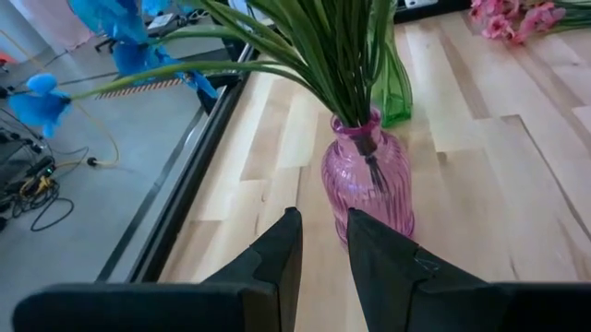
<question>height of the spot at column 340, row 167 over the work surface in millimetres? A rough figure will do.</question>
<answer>94</answer>
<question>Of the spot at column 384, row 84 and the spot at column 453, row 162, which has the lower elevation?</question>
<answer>spot at column 453, row 162</answer>
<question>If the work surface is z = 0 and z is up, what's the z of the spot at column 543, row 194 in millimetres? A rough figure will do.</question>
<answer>0</answer>
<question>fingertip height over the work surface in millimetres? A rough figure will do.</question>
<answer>146</answer>
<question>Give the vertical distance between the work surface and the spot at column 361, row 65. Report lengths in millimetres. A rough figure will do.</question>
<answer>156</answer>
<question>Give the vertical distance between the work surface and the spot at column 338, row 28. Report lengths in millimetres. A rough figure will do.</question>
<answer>179</answer>
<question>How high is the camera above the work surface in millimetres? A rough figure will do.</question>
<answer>238</answer>
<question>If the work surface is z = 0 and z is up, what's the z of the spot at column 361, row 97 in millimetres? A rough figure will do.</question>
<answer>139</answer>
